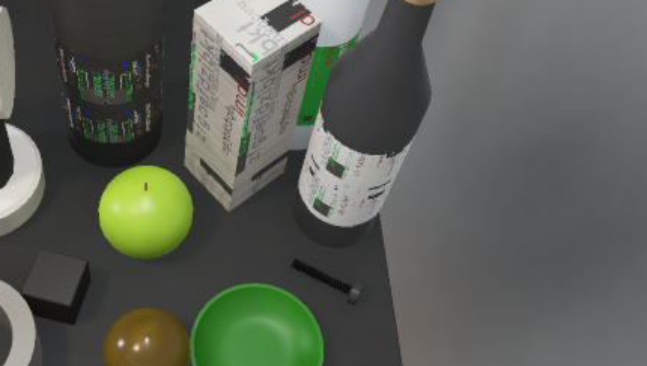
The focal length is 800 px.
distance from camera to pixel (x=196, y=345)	629mm
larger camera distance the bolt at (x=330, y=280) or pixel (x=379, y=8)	pixel (x=379, y=8)
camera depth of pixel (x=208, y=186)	718mm
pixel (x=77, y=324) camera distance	639mm
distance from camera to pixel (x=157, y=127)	715mm
